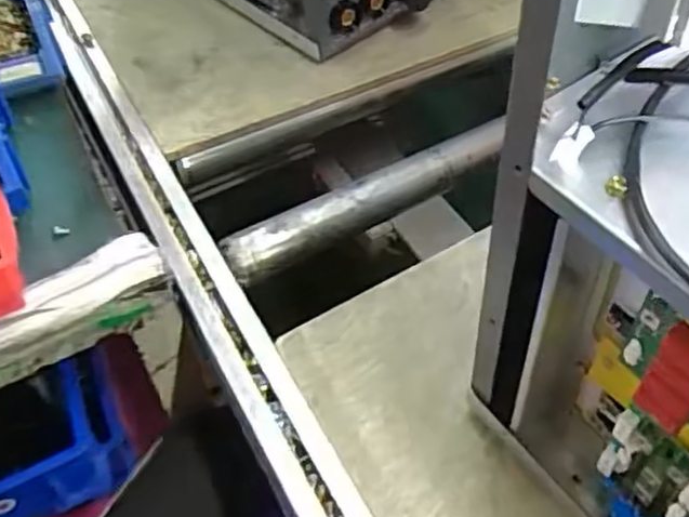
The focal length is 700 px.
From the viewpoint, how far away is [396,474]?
505 mm

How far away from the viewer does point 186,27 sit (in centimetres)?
84.6

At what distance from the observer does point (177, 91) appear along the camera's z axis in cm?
76.2

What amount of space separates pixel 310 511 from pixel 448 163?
355 mm

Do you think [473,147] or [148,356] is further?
[473,147]

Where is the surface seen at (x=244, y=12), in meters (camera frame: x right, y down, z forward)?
(-0.117, -0.297, 0.836)

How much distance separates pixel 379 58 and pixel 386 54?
1.1 cm

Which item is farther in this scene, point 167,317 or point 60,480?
point 60,480

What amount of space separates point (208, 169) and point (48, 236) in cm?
18.8

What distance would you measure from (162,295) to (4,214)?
0.13m

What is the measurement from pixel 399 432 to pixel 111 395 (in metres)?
0.45

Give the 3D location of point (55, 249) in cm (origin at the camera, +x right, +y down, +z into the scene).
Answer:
(-22.1, -1.3, 60.9)

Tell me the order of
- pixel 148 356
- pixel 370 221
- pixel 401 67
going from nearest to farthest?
1. pixel 148 356
2. pixel 370 221
3. pixel 401 67

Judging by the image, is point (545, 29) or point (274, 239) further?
point (274, 239)

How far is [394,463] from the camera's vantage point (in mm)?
510

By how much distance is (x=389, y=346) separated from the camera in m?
0.56

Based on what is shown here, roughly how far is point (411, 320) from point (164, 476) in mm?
242

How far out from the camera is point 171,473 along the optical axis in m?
0.65

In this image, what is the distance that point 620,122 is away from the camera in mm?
307

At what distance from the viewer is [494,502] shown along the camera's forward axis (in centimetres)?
48.8

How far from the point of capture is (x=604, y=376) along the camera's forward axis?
1.408 feet

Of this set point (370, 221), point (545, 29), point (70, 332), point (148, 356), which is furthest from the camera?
point (370, 221)

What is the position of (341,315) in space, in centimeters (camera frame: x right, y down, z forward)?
(0.2, 4.2, 58.8)
